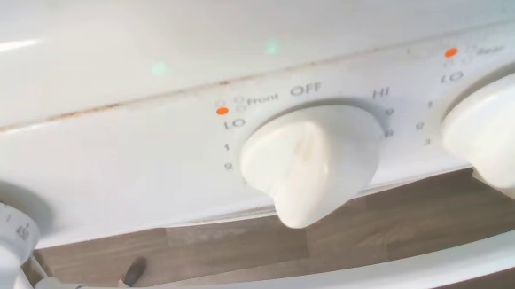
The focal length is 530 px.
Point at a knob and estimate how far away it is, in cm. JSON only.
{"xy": [311, 160], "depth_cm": 16.3}
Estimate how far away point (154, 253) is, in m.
1.07
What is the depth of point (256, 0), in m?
0.13
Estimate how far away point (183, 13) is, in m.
0.13
